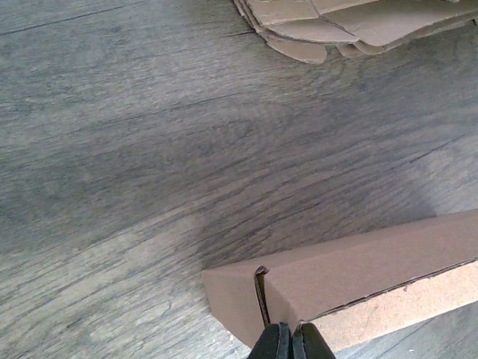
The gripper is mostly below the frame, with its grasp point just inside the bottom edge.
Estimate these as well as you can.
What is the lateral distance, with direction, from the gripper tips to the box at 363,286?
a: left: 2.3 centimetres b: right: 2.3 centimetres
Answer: b: right: 2.3 centimetres
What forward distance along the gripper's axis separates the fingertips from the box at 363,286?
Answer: 2.0 centimetres
